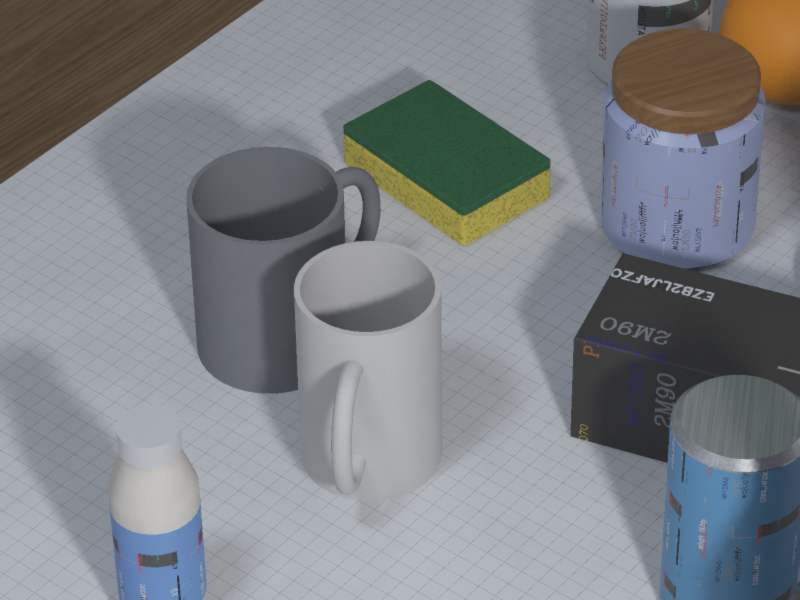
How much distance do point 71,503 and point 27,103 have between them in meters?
1.81

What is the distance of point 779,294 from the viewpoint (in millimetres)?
1561

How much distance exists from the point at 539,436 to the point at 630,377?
70 millimetres

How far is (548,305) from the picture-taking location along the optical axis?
1662mm

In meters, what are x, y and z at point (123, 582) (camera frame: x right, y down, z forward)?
(-0.132, 0.135, 1.460)

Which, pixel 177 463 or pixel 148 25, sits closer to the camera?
pixel 177 463

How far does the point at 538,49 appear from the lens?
1.84 meters

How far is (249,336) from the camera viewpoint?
158.5 cm

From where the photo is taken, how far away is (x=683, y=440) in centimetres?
140.4

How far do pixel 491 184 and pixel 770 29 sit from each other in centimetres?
19.2

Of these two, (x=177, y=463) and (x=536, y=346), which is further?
(x=536, y=346)

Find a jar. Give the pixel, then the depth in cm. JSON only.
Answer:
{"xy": [682, 148], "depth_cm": 162.2}

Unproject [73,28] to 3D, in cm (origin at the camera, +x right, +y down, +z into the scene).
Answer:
(-36.7, -30.5, 342.2)

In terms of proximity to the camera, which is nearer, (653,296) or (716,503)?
(716,503)

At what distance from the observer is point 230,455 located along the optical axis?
5.163 feet

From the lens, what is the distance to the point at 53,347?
5.380 ft

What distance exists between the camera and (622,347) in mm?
1531

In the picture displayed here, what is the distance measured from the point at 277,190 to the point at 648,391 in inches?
9.14

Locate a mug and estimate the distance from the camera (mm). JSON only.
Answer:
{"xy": [369, 376], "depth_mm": 1492}
